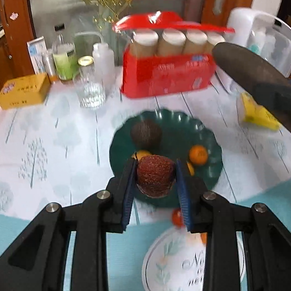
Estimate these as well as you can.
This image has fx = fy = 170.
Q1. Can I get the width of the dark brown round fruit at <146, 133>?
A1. Roughly 65mm

